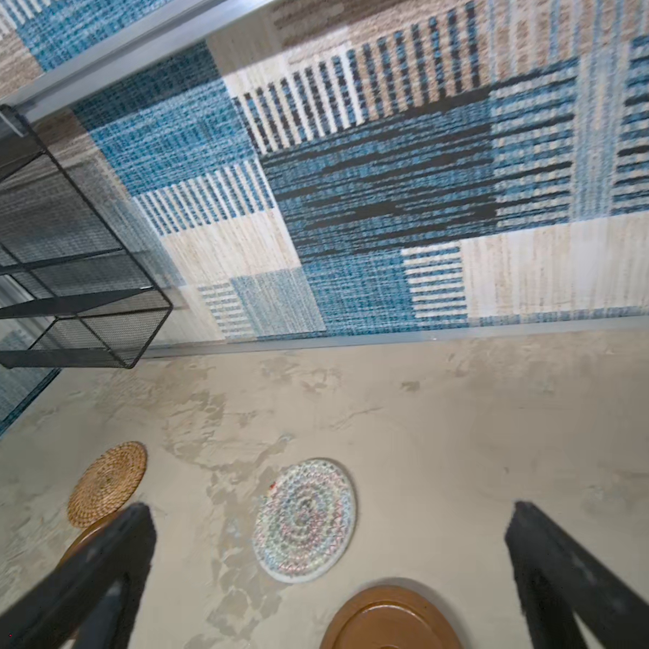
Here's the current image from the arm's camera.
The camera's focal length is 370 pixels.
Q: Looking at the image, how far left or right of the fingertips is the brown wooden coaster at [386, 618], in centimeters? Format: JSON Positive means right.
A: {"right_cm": 4.3}
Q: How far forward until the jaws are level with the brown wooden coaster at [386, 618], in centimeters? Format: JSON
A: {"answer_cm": 8.8}
